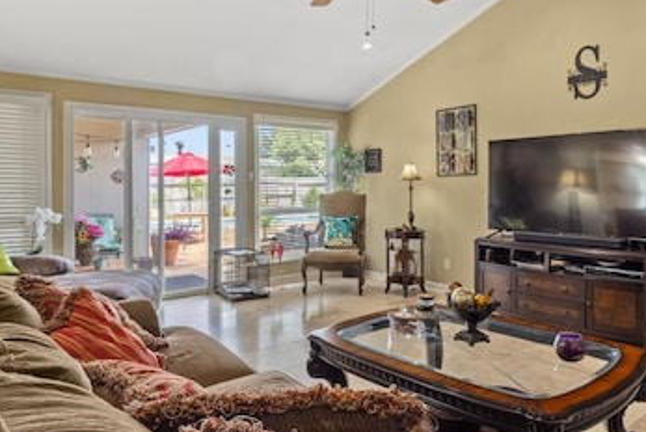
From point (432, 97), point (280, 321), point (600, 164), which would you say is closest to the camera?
point (600, 164)

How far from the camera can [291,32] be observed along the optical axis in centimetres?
513

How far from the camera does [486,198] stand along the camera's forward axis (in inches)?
208

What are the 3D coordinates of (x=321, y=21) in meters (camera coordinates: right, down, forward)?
(0.01, -1.90, 4.99)

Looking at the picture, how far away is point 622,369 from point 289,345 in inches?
101

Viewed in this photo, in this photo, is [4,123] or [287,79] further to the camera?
[287,79]

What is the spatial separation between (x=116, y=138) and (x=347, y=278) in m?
3.18

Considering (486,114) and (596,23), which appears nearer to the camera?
(596,23)

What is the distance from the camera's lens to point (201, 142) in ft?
20.6

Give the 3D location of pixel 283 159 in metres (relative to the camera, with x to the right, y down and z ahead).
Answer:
(-0.47, -0.75, 6.79)

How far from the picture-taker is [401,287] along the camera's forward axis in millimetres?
6194

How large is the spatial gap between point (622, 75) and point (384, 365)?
3.45m

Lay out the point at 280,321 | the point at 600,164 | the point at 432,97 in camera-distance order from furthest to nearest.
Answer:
the point at 432,97 → the point at 280,321 → the point at 600,164

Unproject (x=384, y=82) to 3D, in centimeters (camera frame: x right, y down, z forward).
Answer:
(82, -172, 651)

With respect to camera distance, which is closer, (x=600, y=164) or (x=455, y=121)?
(x=600, y=164)

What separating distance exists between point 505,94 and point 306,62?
87.5 inches

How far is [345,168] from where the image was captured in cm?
693

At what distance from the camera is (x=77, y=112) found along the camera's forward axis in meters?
5.47

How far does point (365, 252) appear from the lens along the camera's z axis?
7.01 m

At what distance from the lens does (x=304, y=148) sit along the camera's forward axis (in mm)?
6955

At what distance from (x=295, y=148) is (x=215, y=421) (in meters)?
6.27

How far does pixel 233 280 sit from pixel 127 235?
1.29 m

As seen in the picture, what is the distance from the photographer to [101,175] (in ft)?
18.7
